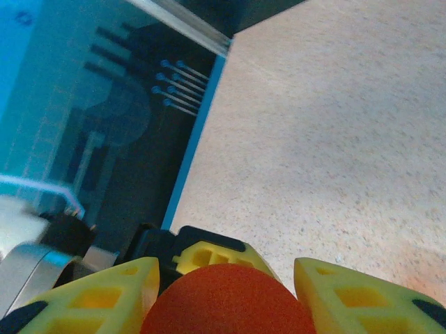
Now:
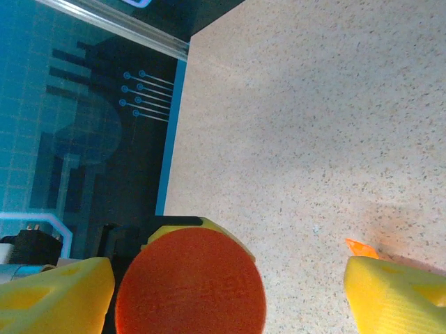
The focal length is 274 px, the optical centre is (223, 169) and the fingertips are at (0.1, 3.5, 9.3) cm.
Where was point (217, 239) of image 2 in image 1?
[272, 285]
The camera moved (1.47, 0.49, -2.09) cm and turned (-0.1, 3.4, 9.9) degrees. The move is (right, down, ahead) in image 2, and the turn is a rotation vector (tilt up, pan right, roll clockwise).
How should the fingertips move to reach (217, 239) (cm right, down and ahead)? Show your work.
Match in image 1: (272, 285)
Lens distortion: small
Without the rotation = (272, 285) rotated by (0.1, -3.4, -9.9) degrees = (274, 275)
Shift in x = 274 - 217 = 57 px
Pixels from centre = 274 - 223 = 51 px
Depth = (focal length · move right - pixels from centre · move ahead) / shift = (274 · 1.47 - 51 · (-2.09)) / 57 = (402.78 - (-106.59)) / 57 = 509.37 / 57 = 8.9 cm
Right of the camera = (x - centre x) · depth / focal length = (217 - 223) · 8.9 / 274 = -0.2 cm
Down from the camera = (y - centre y) · depth / focal length = (239 - 169) · 8.9 / 274 = 2.3 cm
From the fingertips = (right, down, depth) - fingertips = (-0.2, 2.3, 8.9) - (0.1, 3.5, 9.3) = (-0.3, -1.2, -0.4) cm
Between the fingers? maybe
